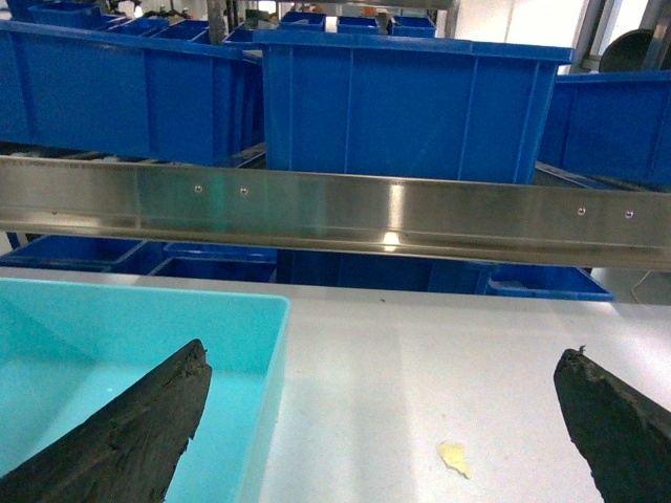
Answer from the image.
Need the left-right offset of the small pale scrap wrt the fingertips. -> right: 8.6cm
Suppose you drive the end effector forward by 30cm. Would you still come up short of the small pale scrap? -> no
